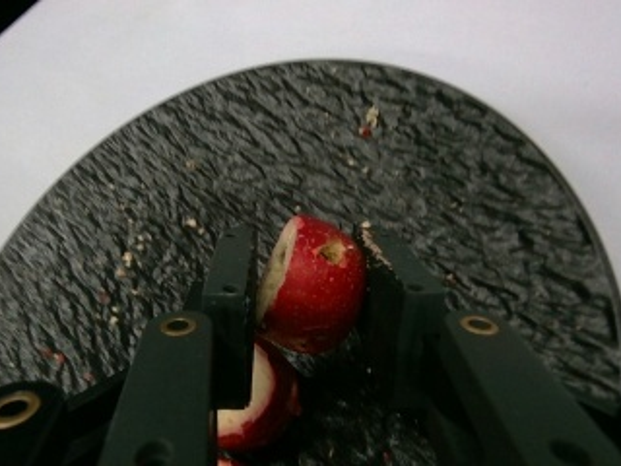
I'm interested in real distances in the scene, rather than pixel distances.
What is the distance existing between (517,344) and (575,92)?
12.5cm

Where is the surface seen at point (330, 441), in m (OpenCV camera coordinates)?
(0.005, 0.053, 0.108)

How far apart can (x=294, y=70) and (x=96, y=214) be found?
103 millimetres

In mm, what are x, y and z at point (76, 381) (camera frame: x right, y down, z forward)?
(-80, 51, 138)

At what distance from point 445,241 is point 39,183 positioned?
224 millimetres

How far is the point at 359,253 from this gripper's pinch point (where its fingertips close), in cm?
2.4

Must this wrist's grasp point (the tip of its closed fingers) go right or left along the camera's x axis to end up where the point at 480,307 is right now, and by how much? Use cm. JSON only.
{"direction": "right", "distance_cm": 4.3}

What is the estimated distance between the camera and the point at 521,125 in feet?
0.498

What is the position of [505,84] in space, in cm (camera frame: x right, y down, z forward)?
(7.3, -5.6, 16.4)

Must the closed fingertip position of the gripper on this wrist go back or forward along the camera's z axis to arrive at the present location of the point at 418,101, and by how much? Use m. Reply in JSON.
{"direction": "forward", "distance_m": 0.032}

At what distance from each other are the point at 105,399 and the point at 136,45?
286mm

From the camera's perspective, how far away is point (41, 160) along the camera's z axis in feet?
0.796

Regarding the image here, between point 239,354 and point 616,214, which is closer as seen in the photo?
point 239,354

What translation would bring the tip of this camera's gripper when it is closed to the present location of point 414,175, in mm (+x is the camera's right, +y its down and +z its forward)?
(33, -24, 23)

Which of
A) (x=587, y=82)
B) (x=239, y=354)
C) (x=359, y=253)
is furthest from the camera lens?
(x=587, y=82)

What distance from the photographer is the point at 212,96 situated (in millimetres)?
181

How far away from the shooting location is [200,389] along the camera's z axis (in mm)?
51

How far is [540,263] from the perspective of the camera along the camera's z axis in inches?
4.20

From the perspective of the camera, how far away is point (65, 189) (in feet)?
0.587

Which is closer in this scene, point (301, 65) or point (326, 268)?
point (326, 268)

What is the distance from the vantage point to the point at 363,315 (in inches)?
3.60

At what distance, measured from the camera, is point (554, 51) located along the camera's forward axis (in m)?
0.165

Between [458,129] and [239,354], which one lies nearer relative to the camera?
[239,354]

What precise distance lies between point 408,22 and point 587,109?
0.092 meters

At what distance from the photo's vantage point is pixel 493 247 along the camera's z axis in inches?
4.49

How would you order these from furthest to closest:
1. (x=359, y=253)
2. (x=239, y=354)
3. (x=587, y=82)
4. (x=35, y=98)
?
(x=35, y=98)
(x=587, y=82)
(x=359, y=253)
(x=239, y=354)

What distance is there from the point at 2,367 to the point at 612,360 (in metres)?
0.182
